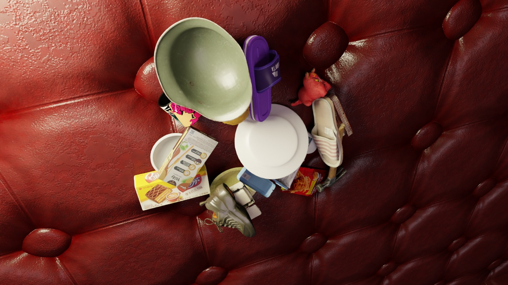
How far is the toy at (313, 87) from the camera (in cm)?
115.6
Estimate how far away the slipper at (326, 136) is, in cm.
122.4
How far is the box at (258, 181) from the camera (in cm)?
127.5
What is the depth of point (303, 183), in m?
1.39
